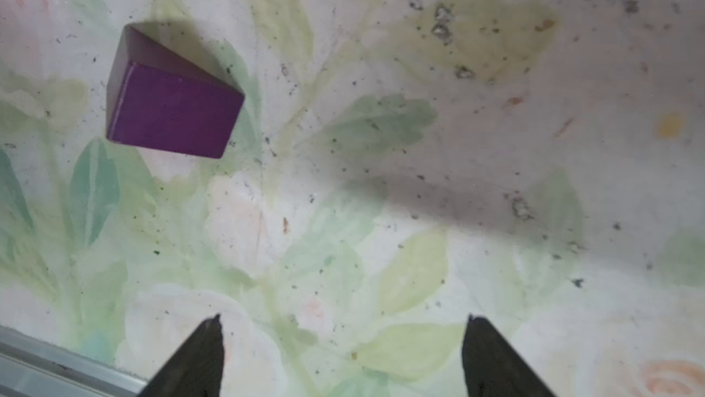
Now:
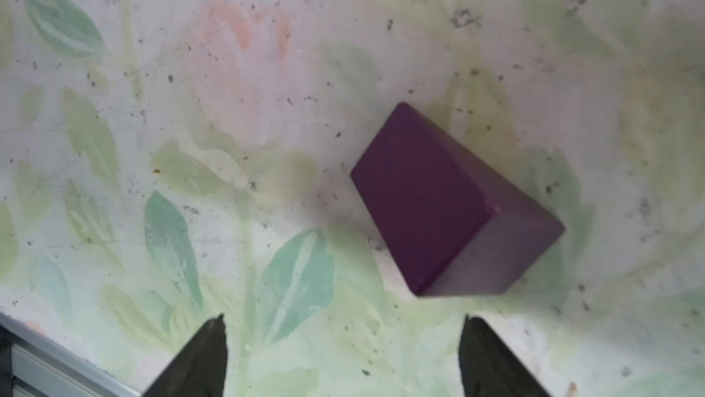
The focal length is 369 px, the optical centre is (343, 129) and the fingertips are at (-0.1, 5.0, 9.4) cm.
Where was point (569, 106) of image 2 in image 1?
[223, 7]
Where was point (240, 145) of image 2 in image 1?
[33, 83]
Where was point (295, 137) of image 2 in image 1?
[67, 68]
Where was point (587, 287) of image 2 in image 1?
[270, 138]
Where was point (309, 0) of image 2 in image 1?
out of view
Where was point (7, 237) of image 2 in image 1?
out of view
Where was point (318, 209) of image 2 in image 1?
[94, 122]
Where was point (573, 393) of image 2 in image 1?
[287, 226]
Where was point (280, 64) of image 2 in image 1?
[46, 14]
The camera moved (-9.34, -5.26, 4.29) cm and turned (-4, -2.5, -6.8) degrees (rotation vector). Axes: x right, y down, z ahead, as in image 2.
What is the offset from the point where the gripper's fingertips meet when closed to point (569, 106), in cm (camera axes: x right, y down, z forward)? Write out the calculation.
In image 1: (223, 7)
Lens distortion: small
Without the rotation = (223, 7) rotated by (4, 2.5, 6.8) degrees = (254, -33)
Parallax in x = 254 - 569 = -315 px
Pixels from centre = 254 - 343 = -89 px
Depth = (focal length · move right - pixels from centre · move ahead) / parallax = (369 · (-9.34) - (-89) · 4.29) / (-315) = (-3446.46 - (-381.81)) / (-315) = -3064.65 / (-315) = 9.7 cm
Right of the camera = (x - centre x) · depth / focal length = (569 - 343) · 9.7 / 369 = 5.9 cm
Down from the camera = (y - centre y) · depth / focal length = (106 - 129) · 9.7 / 369 = -0.6 cm
From the fingertips = (right, down, depth) - fingertips = (5.9, -0.6, 9.7) - (-0.1, 5.0, 9.4) = (6.0, -5.6, 0.3) cm
Between the fingers? no
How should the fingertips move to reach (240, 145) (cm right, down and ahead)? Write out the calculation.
In image 1: (33, 83)
Lens distortion: small
Without the rotation = (33, 83) rotated by (4, 2.5, 6.8) degrees = (64, 24)
Parallax in x = 64 - 240 = -176 px
Pixels from centre = 64 - 343 = -279 px
Depth = (focal length · move right - pixels from centre · move ahead) / parallax = (369 · (-9.34) - (-279) · 4.29) / (-176) = (-3446.46 - (-1196.91)) / (-176) = -2249.55 / (-176) = 12.8 cm
Right of the camera = (x - centre x) · depth / focal length = (240 - 343) · 12.8 / 369 = -3.6 cm
Down from the camera = (y - centre y) · depth / focal length = (145 - 129) · 12.8 / 369 = 0.6 cm
From the fingertips = (right, down, depth) - fingertips = (-3.6, 0.6, 12.8) - (-0.1, 5.0, 9.4) = (-3.5, -4.4, 3.4) cm
Between the fingers? no
